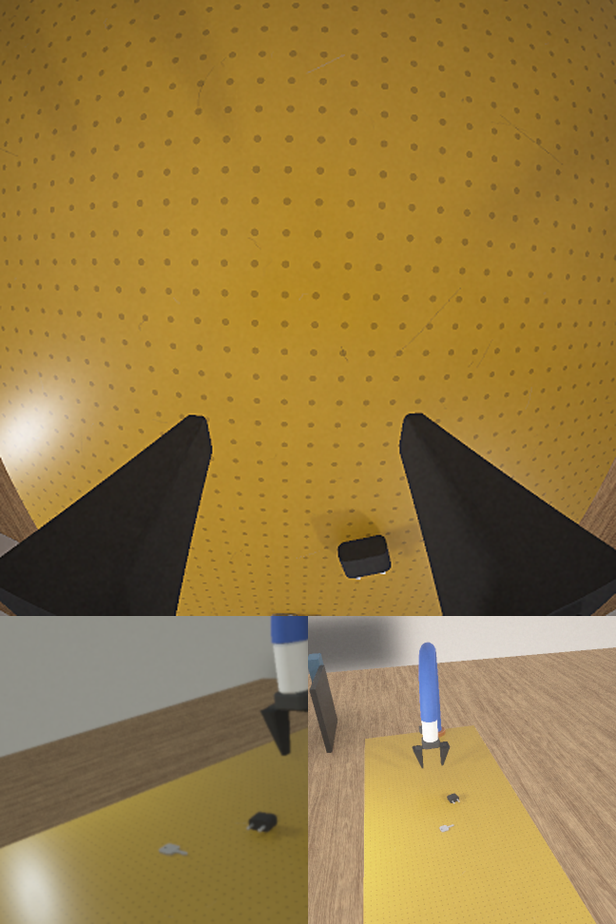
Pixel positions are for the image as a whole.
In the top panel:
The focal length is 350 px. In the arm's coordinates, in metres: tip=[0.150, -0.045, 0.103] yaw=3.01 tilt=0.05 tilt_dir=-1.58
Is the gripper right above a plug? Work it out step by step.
Plug: pixel (365, 556)
Spot straight below the gripper: (305, 367)
Gap right in the picture ≈ 0.038 m
Gap up in the picture ≈ -0.137 m
Picture right, in the arm's axes = (cos(yaw), sin(yaw)) = (cos(3.01), sin(3.01)) = (-0.991, 0.131)
Picture up, in the arm's axes = (-sin(yaw), cos(yaw)) = (-0.131, -0.991)
Move = gap right * picture right + gap up * picture up = 0.038 * (-0.991, 0.131) + (-0.137) * (-0.131, -0.991) = (-0.020, 0.141) m
Goal = tip + move = (0.150, -0.045) + (-0.020, 0.141) = (0.130, 0.096) m
Length of the move = sqrt((-0.020)^2 + 0.141^2) = 0.142 m
Lined up (within 0.02 m)? 0.142 >= 0.02, so no
